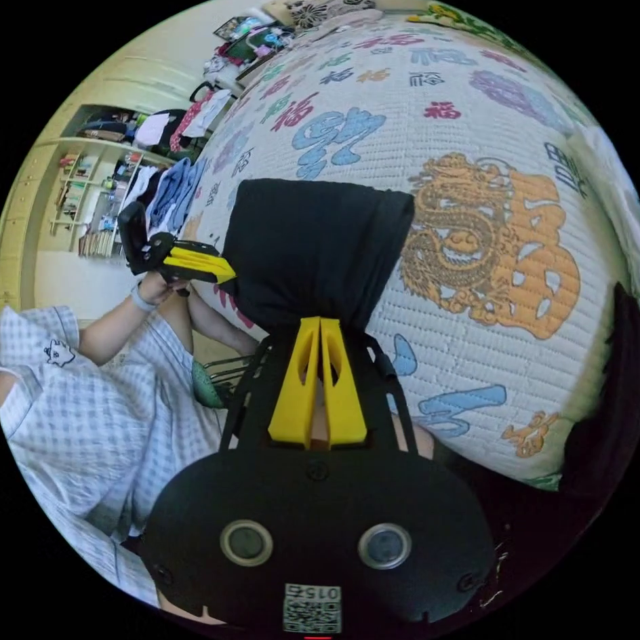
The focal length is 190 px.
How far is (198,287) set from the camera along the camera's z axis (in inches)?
17.04

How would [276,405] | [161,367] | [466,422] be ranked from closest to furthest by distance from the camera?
[276,405], [466,422], [161,367]

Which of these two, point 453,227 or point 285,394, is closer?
point 285,394

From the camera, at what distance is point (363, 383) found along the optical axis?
0.076 metres

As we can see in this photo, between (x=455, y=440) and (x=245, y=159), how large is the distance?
58.6 centimetres

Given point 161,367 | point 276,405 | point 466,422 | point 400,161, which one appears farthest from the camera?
point 161,367

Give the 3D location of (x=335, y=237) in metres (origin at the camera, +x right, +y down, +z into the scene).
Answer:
(0.015, -0.081, 0.178)

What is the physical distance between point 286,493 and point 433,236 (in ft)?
0.617

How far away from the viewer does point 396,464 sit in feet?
0.144

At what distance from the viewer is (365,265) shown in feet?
0.542

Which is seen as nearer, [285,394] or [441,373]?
[285,394]

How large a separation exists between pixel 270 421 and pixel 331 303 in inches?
5.39

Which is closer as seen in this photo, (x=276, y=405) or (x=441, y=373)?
(x=276, y=405)

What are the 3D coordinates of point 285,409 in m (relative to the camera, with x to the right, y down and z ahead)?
(-0.013, 0.033, 0.066)

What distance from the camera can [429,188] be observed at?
0.448 ft

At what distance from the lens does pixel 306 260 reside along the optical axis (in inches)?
7.72

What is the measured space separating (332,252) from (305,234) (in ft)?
0.132

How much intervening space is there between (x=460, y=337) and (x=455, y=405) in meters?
0.057

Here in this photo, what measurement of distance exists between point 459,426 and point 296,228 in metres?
0.255

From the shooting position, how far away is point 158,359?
34.8 cm

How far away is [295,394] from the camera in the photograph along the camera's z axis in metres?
0.072

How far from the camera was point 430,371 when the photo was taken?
0.454 feet

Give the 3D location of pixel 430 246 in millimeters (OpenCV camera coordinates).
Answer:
(95, -63, 140)
